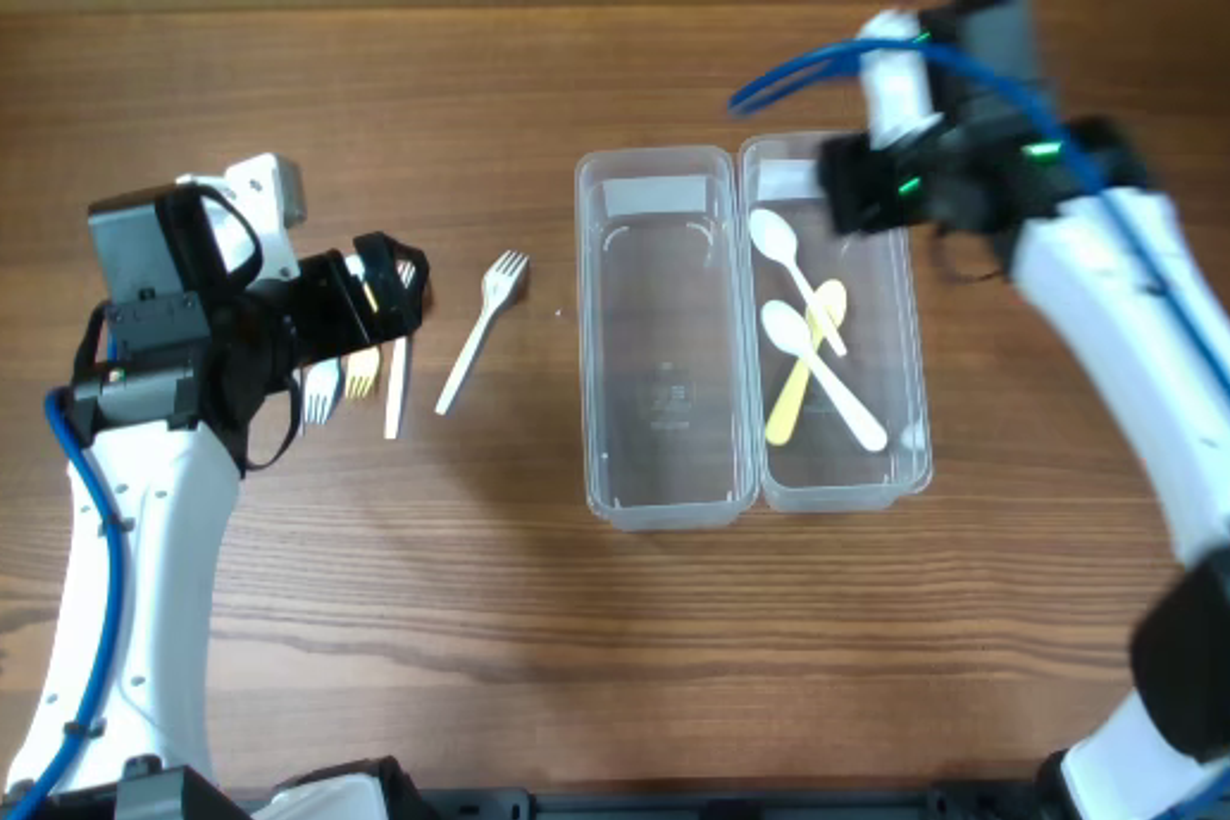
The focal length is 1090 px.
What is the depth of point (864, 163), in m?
0.70
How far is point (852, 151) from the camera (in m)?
0.69
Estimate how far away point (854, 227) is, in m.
0.73
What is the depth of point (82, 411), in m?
0.52
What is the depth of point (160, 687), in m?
0.43
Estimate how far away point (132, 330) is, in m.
0.57
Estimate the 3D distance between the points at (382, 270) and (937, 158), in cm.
34.8
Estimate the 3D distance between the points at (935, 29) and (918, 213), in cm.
14.3
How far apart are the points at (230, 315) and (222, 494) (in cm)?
14.0
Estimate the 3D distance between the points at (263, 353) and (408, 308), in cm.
10.0
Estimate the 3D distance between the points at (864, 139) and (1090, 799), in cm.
43.0
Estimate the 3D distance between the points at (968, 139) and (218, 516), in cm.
44.7
